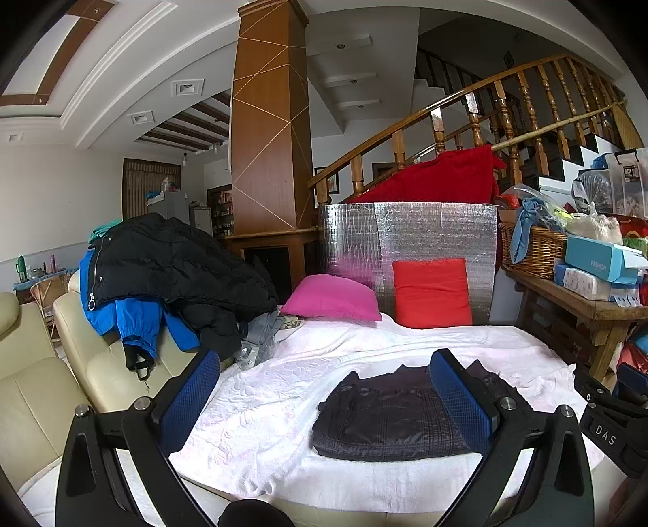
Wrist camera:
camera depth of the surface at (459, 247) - 119.1 cm
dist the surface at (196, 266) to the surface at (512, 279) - 147.2 cm
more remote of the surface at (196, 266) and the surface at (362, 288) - the surface at (362, 288)
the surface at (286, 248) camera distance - 124.3 cm
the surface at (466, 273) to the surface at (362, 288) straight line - 60.9 cm
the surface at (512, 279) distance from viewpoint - 106.0 cm
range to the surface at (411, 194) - 121.7 cm
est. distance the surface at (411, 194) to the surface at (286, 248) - 71.8 cm
